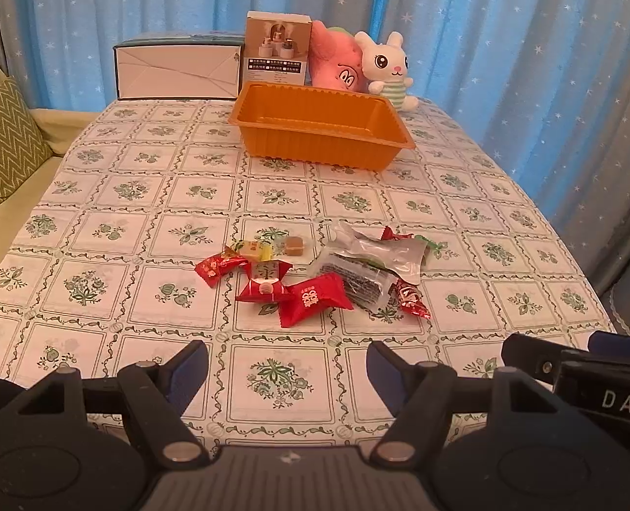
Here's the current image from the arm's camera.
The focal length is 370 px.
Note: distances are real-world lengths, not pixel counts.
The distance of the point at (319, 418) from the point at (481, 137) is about 106.9 cm.
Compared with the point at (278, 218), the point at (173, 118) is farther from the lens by 16.4 cm.
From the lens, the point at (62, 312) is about 29.5 cm away.
